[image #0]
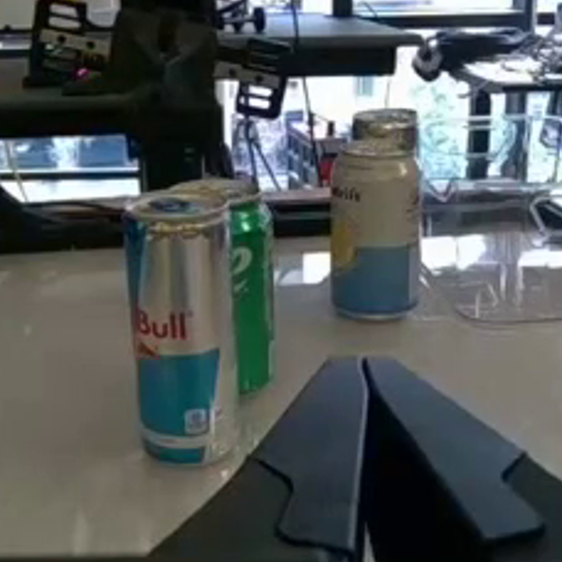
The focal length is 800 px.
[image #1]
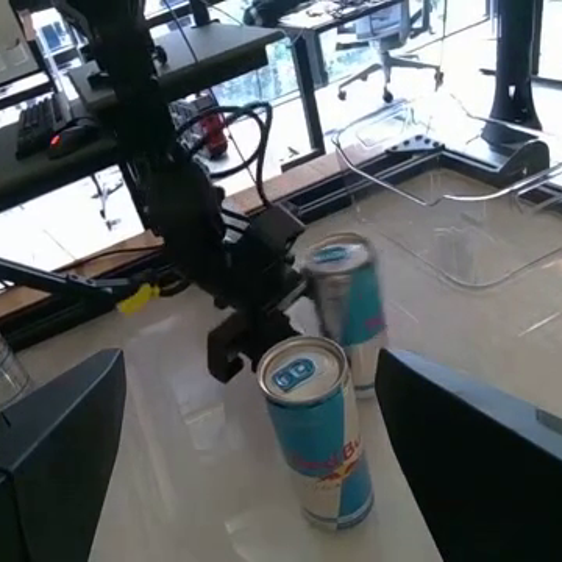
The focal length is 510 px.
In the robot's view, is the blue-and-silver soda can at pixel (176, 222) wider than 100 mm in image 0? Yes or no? no
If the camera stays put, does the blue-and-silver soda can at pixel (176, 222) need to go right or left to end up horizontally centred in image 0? right
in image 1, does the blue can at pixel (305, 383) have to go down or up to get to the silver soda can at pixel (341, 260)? up
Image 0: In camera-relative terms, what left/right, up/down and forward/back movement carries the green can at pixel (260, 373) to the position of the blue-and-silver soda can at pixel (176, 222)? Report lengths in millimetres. left: 35 / up: 86 / back: 110
